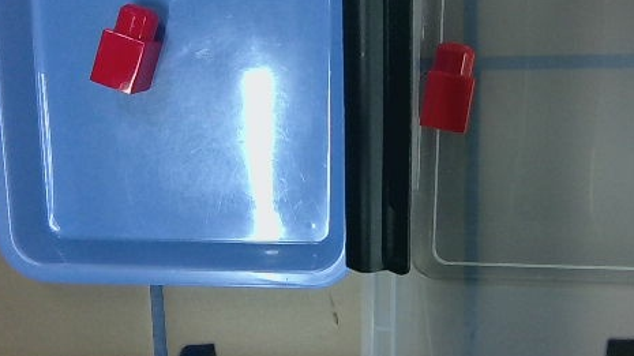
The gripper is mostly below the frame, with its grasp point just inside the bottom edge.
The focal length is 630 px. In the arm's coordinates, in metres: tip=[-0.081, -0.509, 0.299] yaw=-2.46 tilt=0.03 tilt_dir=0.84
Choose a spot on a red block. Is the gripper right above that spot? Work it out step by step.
Red block: pixel (128, 51)
Where the gripper would land: (397, 226)
Gap right in the image ~ -0.175 m
Gap up in the image ~ 0.080 m
Image right, in the arm's axes = (cos(yaw), sin(yaw)) = (cos(-2.46), sin(-2.46)) = (-0.777, -0.630)
Image up, in the arm's axes = (-sin(yaw), cos(yaw)) = (0.630, -0.777)
Move = gap right * image right + gap up * image up = -0.175 * (-0.777, -0.630) + 0.080 * (0.630, -0.777) = (0.186, 0.048) m
Goal = tip + move = (-0.081, -0.509) + (0.186, 0.048) = (0.105, -0.461) m
Distance to move = sqrt(0.186**2 + 0.048**2) = 0.192 m
Lined up (within 0.02 m)? 0.192 >= 0.02, so no
